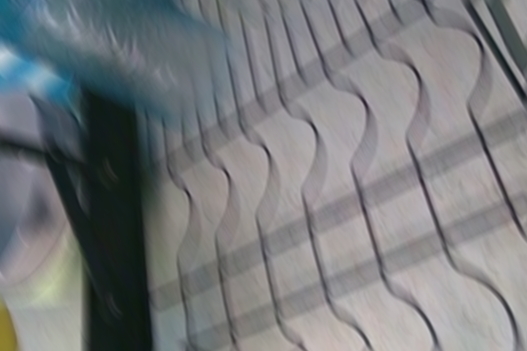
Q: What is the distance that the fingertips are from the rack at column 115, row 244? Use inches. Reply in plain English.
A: 12.5 inches from the fingertips.
